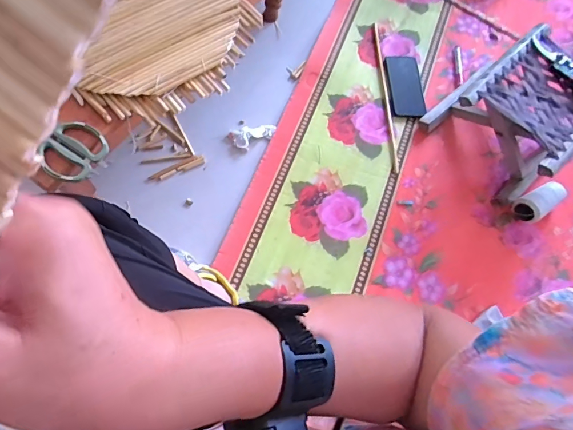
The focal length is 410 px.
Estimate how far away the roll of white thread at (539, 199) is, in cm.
85.4
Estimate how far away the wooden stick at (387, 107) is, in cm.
94.8
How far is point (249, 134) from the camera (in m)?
0.884
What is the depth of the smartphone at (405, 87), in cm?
95.6
